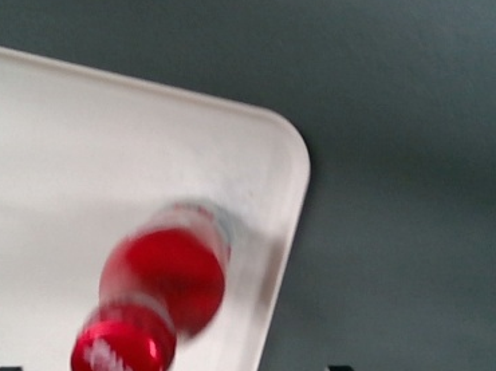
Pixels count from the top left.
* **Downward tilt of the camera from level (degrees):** 85
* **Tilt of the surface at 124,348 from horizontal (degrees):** 3
